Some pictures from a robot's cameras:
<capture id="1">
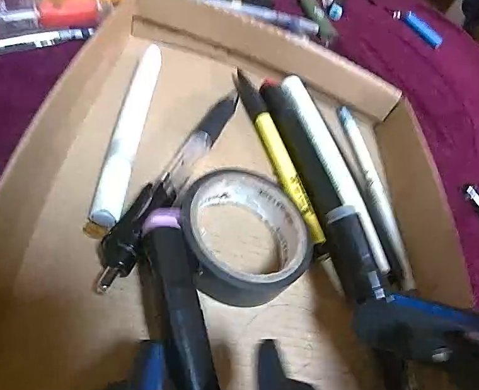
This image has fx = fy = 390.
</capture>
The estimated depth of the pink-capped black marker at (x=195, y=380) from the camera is 11.4cm.
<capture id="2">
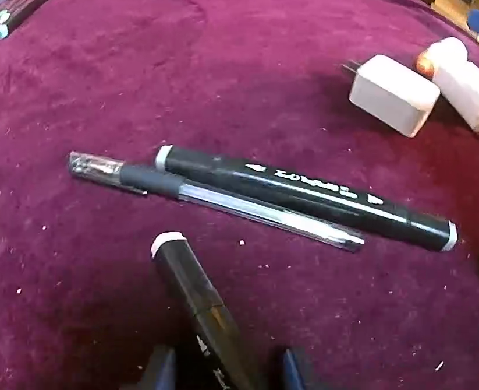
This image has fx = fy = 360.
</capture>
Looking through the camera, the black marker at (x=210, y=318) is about 11.9cm away.
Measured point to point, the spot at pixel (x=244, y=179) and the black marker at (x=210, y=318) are 6.5cm apart.
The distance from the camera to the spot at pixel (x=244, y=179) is 16.0cm.
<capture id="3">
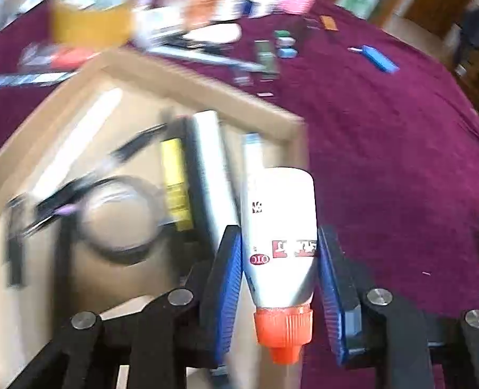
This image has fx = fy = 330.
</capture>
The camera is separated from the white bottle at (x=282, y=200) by 10.6cm.
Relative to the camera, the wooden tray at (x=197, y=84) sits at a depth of 27.9cm.
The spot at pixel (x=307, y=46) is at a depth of 48.7cm.
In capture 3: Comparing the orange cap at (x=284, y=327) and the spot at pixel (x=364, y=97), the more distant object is the spot at pixel (x=364, y=97).
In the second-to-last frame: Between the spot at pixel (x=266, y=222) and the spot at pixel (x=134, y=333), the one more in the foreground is the spot at pixel (x=134, y=333).
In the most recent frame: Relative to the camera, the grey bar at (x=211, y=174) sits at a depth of 25.4cm.
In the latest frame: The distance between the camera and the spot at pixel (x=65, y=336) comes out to 6.6cm.
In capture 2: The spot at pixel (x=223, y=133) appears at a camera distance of 19.3cm.
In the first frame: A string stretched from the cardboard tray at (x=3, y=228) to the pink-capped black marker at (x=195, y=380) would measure 8.2cm.
